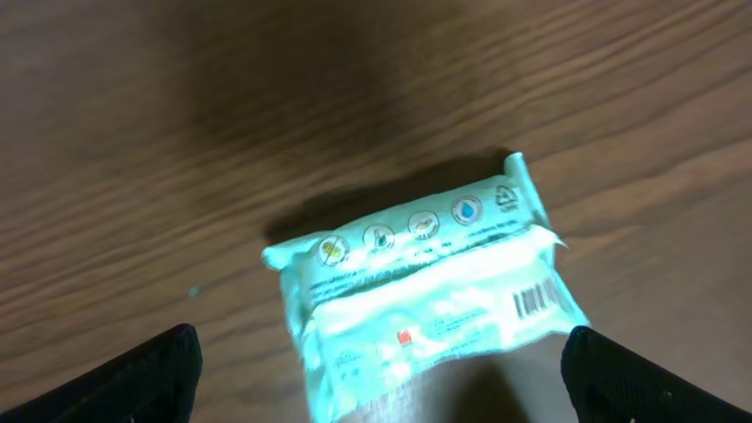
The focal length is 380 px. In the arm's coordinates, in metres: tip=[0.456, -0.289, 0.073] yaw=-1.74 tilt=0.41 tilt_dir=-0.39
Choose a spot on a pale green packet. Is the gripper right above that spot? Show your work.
Pale green packet: pixel (341, 264)
Where the gripper would land: (362, 290)
Error right in the picture ≈ -0.008 m
Error up in the picture ≈ 0.010 m
Picture right, in the arm's axes = (cos(yaw), sin(yaw)) = (cos(-1.74), sin(-1.74)) = (-0.168, -0.986)
Picture up, in the arm's axes = (-sin(yaw), cos(yaw)) = (0.986, -0.168)
Move = error right × picture right + error up × picture up = -0.008 × (-0.168, -0.986) + 0.010 × (0.986, -0.168) = (0.011, 0.006) m
Target = tip + move = (0.456, -0.289) + (0.011, 0.006) = (0.467, -0.283) m
Distance to move = √(0.011² + 0.006²) = 0.013 m
Lined up (within 0.02 m)? 0.013 < 0.02, so yes
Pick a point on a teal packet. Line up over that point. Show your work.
Teal packet: pixel (424, 287)
Where the gripper would land: (362, 290)
Error right in the picture ≈ 0.025 m
Error up in the picture ≈ 0.001 m
Picture right, in the arm's axes = (cos(yaw), sin(yaw)) = (cos(-1.74), sin(-1.74)) = (-0.168, -0.986)
Picture up, in the arm's axes = (-sin(yaw), cos(yaw)) = (0.986, -0.168)
Move = error right × picture right + error up × picture up = 0.025 × (-0.168, -0.986) + 0.001 × (0.986, -0.168) = (-0.003, -0.025) m
Target = tip + move = (0.456, -0.289) + (-0.003, -0.025) = (0.453, -0.314) m
Distance to move = √((-0.003)² + (-0.025)²) = 0.025 m
Already lined up (within 0.02 m)? 0.025 ≥ 0.02, so no
